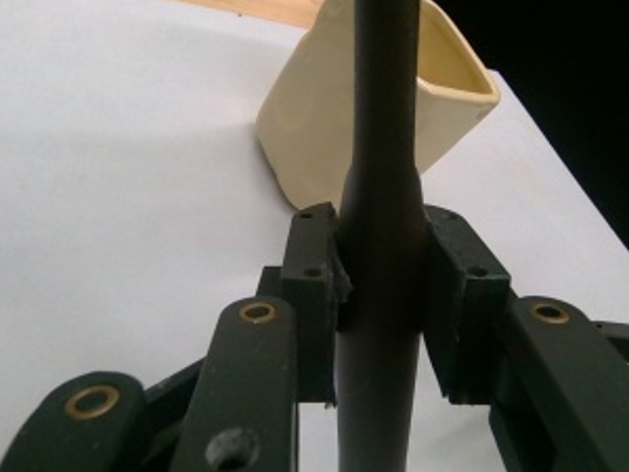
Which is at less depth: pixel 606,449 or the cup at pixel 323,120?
I'd say pixel 606,449.
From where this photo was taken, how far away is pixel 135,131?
About 248 mm from the camera.
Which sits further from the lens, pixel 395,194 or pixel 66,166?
Pixel 66,166 is further.
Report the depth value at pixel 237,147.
It's 280 mm away.
